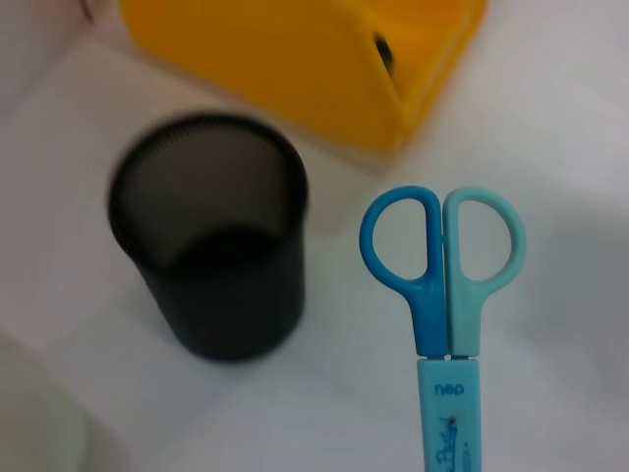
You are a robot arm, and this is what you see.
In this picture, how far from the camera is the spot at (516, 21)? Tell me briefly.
I'd estimate 41.8 cm.
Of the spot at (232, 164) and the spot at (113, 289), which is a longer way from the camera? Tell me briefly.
It's the spot at (113, 289).
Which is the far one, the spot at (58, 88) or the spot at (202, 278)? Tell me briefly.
I'd go with the spot at (58, 88).
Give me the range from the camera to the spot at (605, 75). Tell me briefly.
The depth is 39.7 cm.
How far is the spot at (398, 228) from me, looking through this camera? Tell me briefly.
About 34.8 cm.
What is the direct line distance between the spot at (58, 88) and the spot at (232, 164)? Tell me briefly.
Best guess: 18.3 cm.
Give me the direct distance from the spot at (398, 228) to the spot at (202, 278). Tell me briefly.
About 15.2 cm apart.
